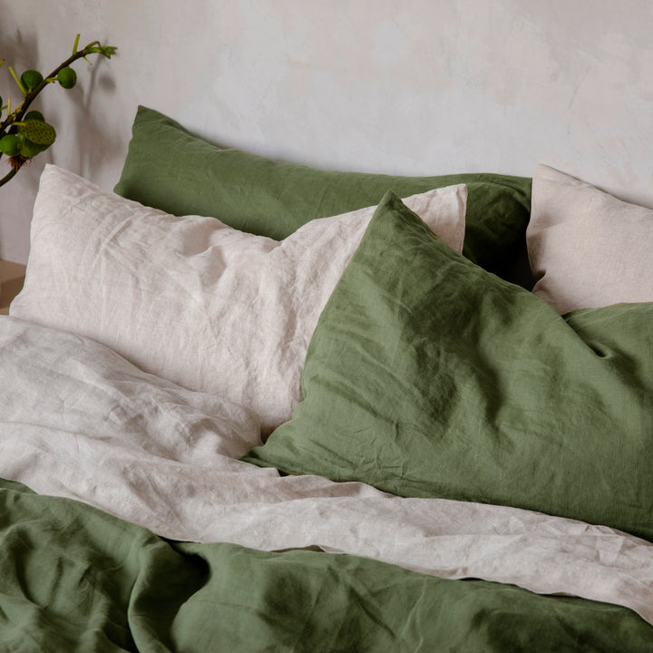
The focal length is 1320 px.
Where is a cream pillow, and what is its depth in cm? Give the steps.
Pixel: (195, 285)
Edge pixels: (28, 277), (460, 248)
Size in pixels = sqrt((460 - 28)^2 + (277 - 248)^2) = 433 px
True size: about 63.8 cm
Distance from the camera = focal length * true size / size in pixels = 1320 * 63.8 / 433 = 194.5 cm
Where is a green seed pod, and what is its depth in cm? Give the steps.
Pixel: (38, 131)
Edge pixels: (18, 126), (55, 137)
Size in pixels = sqrt((55 - 18)^2 + (137 - 126)^2) = 39 px
True size: about 7.1 cm
Distance from the camera = focal length * true size / size in pixels = 1320 * 7.1 / 39 = 240.3 cm
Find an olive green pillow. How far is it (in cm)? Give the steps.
Pixel: (304, 190)
Edge pixels: (126, 164), (525, 222)
Size in pixels = sqrt((525 - 126)^2 + (222 - 164)^2) = 403 px
True size: about 66.4 cm
Distance from the camera = focal length * true size / size in pixels = 1320 * 66.4 / 403 = 217.5 cm
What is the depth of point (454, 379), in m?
1.710
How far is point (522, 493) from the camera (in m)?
1.642
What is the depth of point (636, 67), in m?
2.005
